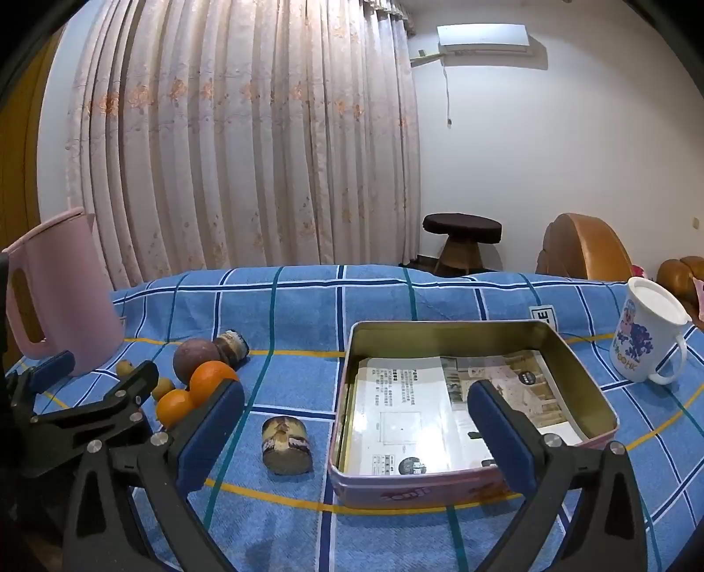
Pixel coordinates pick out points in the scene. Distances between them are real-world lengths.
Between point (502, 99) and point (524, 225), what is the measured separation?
3.719 ft

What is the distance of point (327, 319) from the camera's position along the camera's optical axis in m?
0.284

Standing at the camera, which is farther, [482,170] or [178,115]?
[482,170]

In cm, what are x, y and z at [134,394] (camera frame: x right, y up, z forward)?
(-11.8, -4.9, 10.3)

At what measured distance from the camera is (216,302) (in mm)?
306

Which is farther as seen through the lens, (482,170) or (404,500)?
(482,170)

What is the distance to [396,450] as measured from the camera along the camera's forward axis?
0.172 metres

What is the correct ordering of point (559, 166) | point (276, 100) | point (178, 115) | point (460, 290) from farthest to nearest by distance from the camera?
point (559, 166), point (276, 100), point (178, 115), point (460, 290)

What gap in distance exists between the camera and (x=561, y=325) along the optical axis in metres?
0.247

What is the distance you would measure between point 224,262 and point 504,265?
2236 mm

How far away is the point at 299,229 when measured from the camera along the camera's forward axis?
128.3 cm

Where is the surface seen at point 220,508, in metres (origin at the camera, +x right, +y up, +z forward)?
(-0.088, -0.135, 0.123)

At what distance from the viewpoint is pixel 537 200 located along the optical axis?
5.777ft

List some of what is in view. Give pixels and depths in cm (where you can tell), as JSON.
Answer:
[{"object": "open pink tin", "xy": [585, 374]}, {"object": "small brown jar", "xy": [286, 445], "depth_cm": 14.7}, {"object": "white printed mug", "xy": [647, 334]}]

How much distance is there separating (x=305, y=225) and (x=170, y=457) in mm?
1315

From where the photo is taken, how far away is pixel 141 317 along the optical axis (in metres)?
0.321

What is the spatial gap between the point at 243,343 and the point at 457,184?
2.377 meters

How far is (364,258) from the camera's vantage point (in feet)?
6.149
